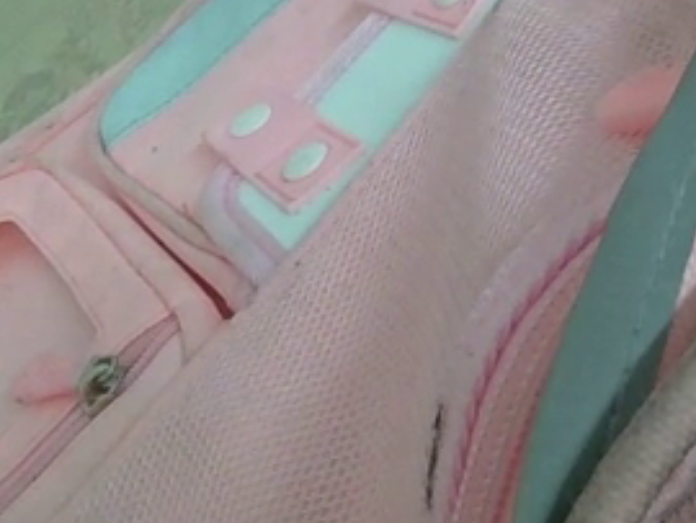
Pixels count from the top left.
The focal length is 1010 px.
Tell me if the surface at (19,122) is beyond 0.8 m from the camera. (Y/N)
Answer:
N.
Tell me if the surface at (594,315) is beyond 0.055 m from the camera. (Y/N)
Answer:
Y.
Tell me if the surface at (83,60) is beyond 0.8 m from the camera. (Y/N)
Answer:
N.
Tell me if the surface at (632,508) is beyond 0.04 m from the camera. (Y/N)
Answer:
Y.
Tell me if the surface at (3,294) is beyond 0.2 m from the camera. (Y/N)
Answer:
Y.
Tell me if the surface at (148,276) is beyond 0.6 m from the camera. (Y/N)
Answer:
N.
